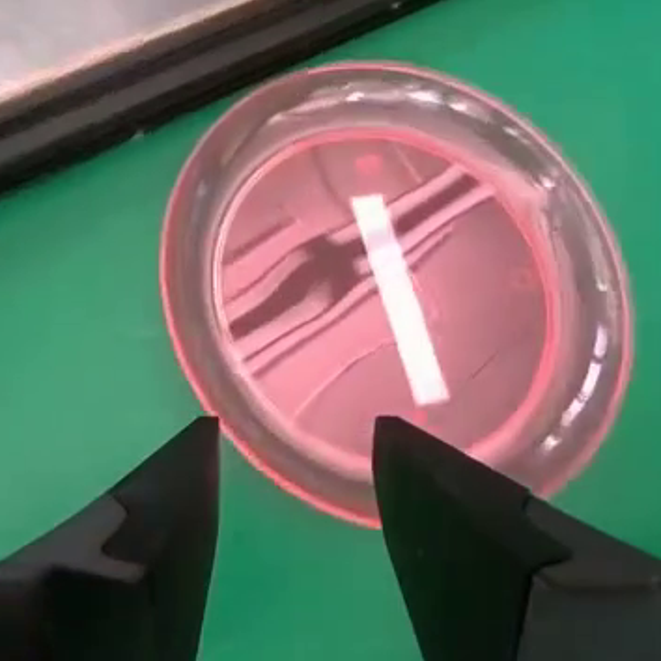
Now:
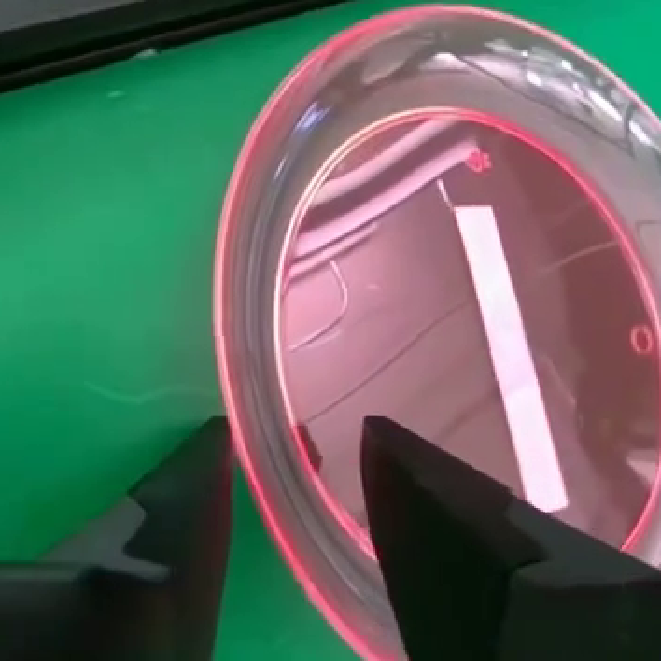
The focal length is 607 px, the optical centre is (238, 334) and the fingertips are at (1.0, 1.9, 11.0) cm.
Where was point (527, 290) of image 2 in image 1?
[411, 243]
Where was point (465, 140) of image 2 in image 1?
[345, 152]
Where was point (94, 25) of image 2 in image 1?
[100, 126]
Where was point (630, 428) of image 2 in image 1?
[515, 342]
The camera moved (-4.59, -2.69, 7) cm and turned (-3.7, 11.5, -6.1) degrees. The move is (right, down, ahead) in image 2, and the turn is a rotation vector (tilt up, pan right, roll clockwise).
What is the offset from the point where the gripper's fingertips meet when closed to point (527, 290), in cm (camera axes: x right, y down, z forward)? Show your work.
Same point in image 1: (411, 243)
Lens distortion: small
Without the rotation = (411, 243) rotated by (3.7, -11.5, 6.1) degrees = (297, 219)
Parallax in x = 297 - 527 = -230 px
Pixels from centre = 297 - 238 = 59 px
Depth = (focal length * move right - pixels from centre * move ahead) / parallax = (607 * (-4.59) - 59 * 7) / (-230) = (-2786.13 - 413) / (-230) = -3199.13 / (-230) = 13.9 cm
Right of the camera = (x - centre x) * depth / focal length = (527 - 238) * 13.9 / 607 = 6.6 cm
Down from the camera = (y - centre y) * depth / focal length = (290 - 334) * 13.9 / 607 = -1.0 cm
From the fingertips = (right, down, depth) - fingertips = (6.6, -1.0, 13.9) - (1.0, 1.9, 11.0) = (5.6, -2.9, 2.9) cm
If I closed now, would that point be between the fingertips? no
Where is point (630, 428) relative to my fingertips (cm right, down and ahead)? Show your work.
Same point in image 1: (515, 342)
Lens distortion: small
Without the rotation = (515, 342) rotated by (3.7, -11.5, 6.1) degrees = (378, 325)
Parallax in x = 378 - 630 = -252 px
Pixels from centre = 378 - 238 = 140 px
Depth = (focal length * move right - pixels from centre * move ahead) / parallax = (607 * (-4.59) - 140 * 7) / (-252) = (-2786.13 - 980) / (-252) = -3766.13 / (-252) = 14.9 cm
Right of the camera = (x - centre x) * depth / focal length = (630 - 238) * 14.9 / 607 = 9.6 cm
Down from the camera = (y - centre y) * depth / focal length = (428 - 334) * 14.9 / 607 = 2.3 cm
From the fingertips = (right, down, depth) - fingertips = (9.6, 2.3, 14.9) - (1.0, 1.9, 11.0) = (8.6, 0.4, 3.9) cm
If I closed now, would that point be between the fingertips? no
